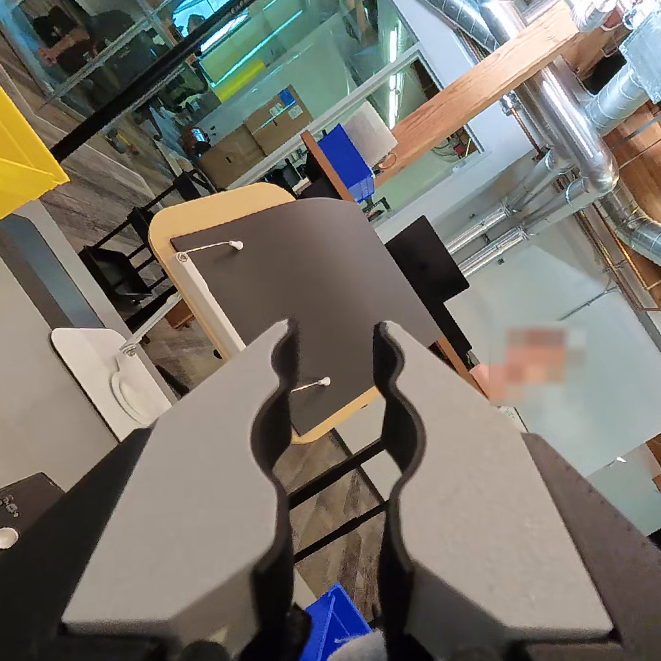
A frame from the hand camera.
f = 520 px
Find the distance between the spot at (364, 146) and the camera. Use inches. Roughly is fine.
73 in.
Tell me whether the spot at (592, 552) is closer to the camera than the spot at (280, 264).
Yes.
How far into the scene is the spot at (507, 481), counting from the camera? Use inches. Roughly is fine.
3 in.
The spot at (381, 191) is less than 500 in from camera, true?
Yes.
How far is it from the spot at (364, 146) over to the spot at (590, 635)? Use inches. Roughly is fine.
76 in.
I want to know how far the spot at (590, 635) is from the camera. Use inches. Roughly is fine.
2 in.
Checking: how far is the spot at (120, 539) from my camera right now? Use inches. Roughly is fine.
3 in.
